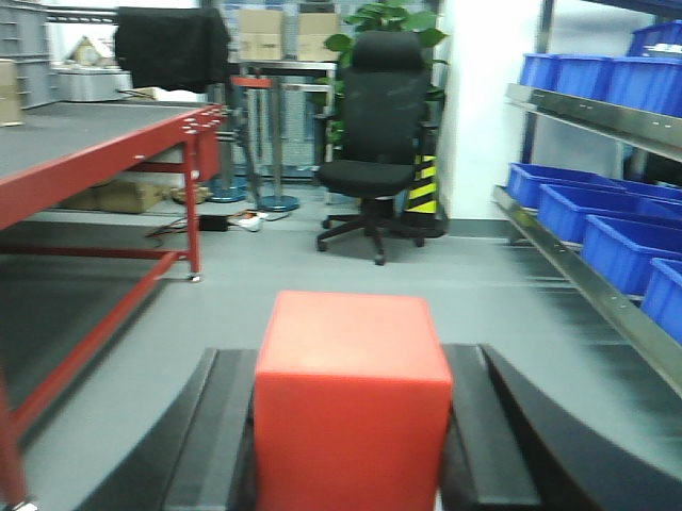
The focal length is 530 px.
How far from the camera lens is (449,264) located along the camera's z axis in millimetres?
2630

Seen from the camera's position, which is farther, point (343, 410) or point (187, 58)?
point (187, 58)

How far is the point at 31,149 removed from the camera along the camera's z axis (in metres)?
1.496

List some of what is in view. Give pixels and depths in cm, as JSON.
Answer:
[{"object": "red block", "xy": [352, 394], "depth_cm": 9.4}, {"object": "office chair", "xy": [374, 128], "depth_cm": 307.9}]

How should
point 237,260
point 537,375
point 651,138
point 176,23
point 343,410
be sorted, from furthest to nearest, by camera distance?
point 237,260
point 176,23
point 537,375
point 651,138
point 343,410

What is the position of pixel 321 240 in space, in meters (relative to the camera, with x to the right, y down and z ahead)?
(-0.119, 0.017, 2.938)

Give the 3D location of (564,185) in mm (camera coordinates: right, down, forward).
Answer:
(1019, -236, 2439)

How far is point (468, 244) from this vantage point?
9.554 feet

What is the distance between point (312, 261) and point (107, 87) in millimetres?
1326

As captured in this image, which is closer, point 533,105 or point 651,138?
point 651,138

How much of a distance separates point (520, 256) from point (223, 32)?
190.1cm

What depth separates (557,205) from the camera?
85.27 inches

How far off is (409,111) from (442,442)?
3042mm

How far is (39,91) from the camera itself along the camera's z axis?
2185 mm

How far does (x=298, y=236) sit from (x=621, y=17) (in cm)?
208.5

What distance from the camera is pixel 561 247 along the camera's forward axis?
6.773 ft

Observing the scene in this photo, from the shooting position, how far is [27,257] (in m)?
2.757

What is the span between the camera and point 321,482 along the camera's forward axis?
0.329 feet
